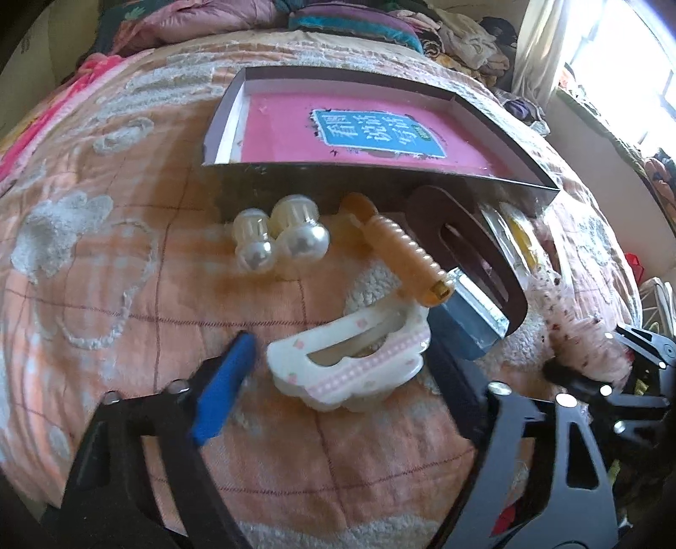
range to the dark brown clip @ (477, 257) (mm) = 129
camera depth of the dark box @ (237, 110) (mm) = 200
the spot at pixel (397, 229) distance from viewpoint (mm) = 124
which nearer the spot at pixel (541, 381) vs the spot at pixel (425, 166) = spot at pixel (541, 381)
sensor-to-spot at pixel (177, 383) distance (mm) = 69
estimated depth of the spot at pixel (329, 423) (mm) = 98
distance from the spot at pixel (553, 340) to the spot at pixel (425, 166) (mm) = 178
